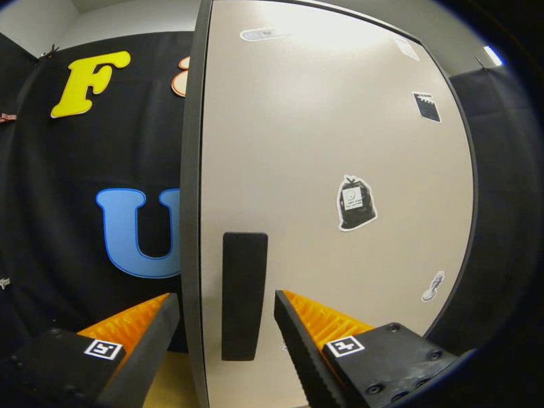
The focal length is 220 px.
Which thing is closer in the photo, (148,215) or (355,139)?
(355,139)

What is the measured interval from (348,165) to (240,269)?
0.460 feet

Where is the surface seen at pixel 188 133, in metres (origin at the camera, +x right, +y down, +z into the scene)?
(-0.069, -0.069, 0.172)

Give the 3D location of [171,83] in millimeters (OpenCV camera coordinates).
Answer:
(-271, -404, 507)

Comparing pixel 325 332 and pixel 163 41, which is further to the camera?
pixel 163 41

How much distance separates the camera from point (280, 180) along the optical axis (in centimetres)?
18.6

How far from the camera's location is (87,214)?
428 millimetres

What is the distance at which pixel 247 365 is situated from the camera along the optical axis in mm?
184

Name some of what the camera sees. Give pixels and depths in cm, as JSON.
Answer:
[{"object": "black cloth wall", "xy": [77, 218], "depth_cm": 41.8}, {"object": "dark vertical bar handle", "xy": [244, 295], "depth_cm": 17.2}, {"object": "shoe cabinet", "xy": [330, 150], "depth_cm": 19.3}]

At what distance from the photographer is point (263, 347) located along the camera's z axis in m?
0.186

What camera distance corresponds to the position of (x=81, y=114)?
17.06 inches

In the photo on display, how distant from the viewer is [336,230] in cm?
19.6

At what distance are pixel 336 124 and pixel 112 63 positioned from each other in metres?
0.800

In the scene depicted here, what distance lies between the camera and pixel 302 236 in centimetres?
19.1

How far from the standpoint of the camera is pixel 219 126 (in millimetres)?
176

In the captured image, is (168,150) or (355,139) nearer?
(355,139)

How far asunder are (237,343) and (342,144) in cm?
23.6

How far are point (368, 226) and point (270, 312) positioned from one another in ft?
0.423
